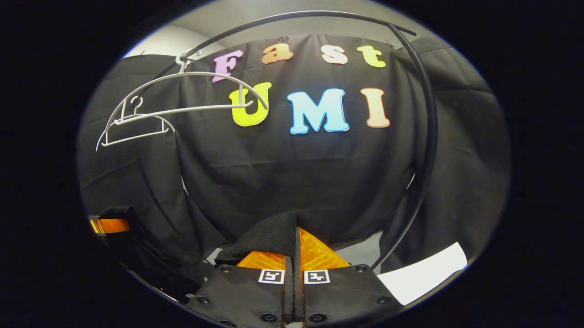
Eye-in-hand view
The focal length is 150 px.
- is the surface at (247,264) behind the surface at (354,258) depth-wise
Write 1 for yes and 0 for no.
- 0
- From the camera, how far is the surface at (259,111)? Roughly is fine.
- 31 in.
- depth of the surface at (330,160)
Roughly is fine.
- 32 in.
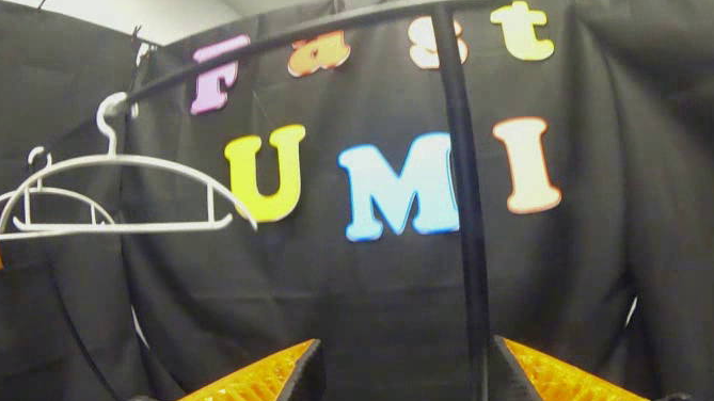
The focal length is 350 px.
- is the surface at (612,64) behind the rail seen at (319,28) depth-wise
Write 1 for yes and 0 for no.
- 1
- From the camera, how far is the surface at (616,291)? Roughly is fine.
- 29 in.
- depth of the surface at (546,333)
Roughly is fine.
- 32 in.
